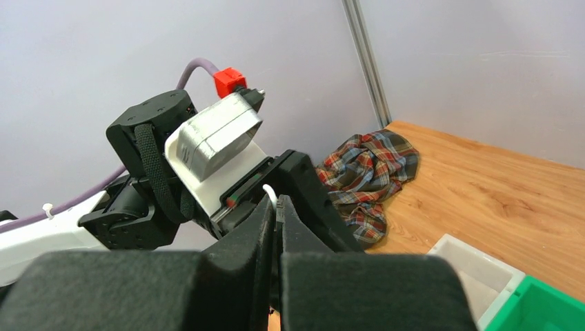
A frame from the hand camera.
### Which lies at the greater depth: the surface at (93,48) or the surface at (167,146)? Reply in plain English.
the surface at (93,48)

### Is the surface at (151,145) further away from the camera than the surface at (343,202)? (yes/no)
No.

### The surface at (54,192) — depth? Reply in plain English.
I'd say 60.3 centimetres.

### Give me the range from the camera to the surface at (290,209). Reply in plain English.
About 11.8 centimetres.

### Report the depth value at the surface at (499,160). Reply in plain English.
Around 67.0 centimetres.

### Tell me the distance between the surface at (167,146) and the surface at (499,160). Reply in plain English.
Around 73.5 centimetres, point to point.

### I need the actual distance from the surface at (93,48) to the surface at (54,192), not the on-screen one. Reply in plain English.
Straight line: 30.2 centimetres.

